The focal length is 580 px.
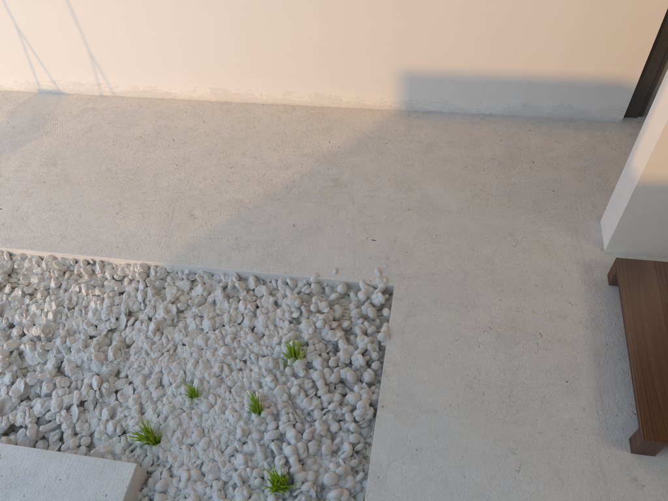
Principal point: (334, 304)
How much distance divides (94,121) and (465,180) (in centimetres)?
188

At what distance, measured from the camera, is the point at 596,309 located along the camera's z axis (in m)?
2.07

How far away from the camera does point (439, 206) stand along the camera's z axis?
2.42 metres

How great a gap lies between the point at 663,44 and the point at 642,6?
0.23 m

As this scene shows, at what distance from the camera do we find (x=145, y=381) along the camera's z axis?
6.71ft

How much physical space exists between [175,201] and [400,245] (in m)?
1.02

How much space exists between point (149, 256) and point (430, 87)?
1.49 meters

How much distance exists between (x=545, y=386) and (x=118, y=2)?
2.45 meters

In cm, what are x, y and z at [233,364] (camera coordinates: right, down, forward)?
(-36, 21, 205)

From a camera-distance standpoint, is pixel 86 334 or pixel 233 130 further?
pixel 233 130

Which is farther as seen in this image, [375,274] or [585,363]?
[375,274]

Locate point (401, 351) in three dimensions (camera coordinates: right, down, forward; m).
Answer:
(0.24, 0.16, 2.02)

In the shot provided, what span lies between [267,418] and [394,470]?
45cm

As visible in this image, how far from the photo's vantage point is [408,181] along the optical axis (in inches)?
99.2

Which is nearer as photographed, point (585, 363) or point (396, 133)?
point (585, 363)

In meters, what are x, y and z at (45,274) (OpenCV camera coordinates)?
(-1.20, -0.12, 2.39)

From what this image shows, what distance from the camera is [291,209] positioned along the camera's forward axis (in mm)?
2462

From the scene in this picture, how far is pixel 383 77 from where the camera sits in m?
2.69

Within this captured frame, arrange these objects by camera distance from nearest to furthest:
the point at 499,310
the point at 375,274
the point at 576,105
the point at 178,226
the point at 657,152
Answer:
the point at 657,152 → the point at 499,310 → the point at 375,274 → the point at 178,226 → the point at 576,105

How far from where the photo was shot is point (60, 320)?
222 centimetres

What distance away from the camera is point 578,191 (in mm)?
2420

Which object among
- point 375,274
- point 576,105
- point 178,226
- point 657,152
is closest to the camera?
point 657,152

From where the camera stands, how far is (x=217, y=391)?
1989 mm
